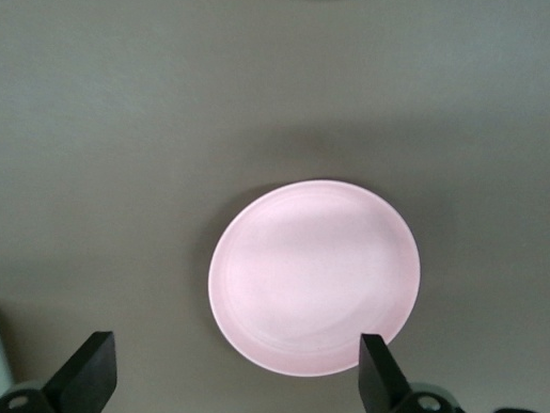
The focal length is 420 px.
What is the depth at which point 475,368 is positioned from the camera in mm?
457

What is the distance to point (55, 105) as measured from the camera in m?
0.352

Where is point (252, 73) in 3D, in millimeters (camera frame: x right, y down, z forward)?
(-20, -119, 367)

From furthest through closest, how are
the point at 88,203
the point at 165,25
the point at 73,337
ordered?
the point at 73,337
the point at 88,203
the point at 165,25

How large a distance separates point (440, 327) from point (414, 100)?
0.777 feet

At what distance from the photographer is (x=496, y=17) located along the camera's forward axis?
1.255 ft

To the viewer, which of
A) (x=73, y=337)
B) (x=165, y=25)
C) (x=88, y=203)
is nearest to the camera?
(x=165, y=25)

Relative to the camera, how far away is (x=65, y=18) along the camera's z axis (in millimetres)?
339

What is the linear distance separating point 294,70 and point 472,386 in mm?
389

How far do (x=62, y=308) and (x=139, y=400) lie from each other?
4.86 inches

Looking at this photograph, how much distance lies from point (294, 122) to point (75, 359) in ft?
0.965

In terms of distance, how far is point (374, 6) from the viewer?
36.8 centimetres

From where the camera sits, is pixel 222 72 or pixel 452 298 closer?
pixel 222 72

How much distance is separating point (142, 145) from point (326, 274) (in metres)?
0.214

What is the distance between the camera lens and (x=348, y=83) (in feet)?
1.244

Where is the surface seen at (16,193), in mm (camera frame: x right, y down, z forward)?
(-233, -12, 364)

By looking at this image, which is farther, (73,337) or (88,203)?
(73,337)

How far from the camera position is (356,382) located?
44.5 cm

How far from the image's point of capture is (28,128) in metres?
0.354

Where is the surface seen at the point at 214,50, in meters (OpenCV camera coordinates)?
(-0.053, -0.137, 0.359)

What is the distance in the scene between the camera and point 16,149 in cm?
35.6

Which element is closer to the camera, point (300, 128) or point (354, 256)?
point (300, 128)

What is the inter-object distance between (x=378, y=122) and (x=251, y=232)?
0.158 meters
